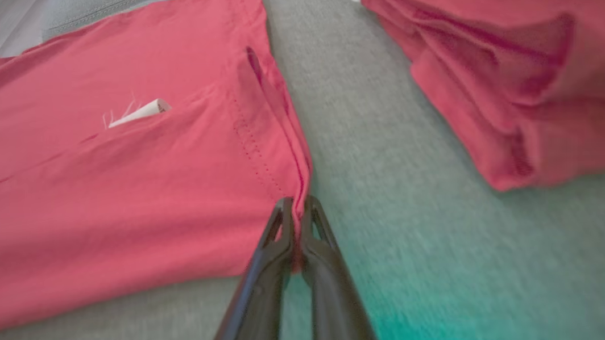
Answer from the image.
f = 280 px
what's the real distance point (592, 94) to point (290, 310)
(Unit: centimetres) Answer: Roughly 11.4cm
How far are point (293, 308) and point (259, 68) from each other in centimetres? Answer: Roughly 11.2cm
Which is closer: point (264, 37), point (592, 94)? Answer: Point (592, 94)
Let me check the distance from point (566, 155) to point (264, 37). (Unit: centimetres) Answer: Roughly 14.5cm
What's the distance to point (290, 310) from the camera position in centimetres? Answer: Roughly 9.1cm
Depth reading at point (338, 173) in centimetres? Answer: Roughly 11.3cm
